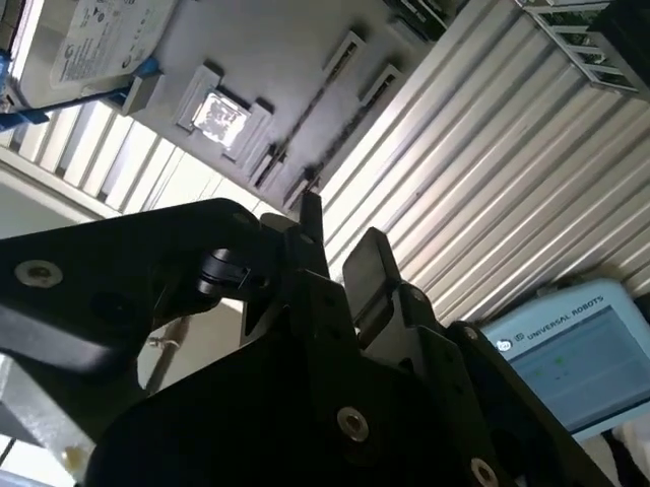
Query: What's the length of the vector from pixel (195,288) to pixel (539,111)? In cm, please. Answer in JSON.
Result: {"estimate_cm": 33.6}
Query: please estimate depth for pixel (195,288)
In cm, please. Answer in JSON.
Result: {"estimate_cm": 9.9}
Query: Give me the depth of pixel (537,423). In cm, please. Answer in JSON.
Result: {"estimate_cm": 8.6}
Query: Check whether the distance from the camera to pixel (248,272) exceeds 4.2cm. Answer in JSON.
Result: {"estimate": true}
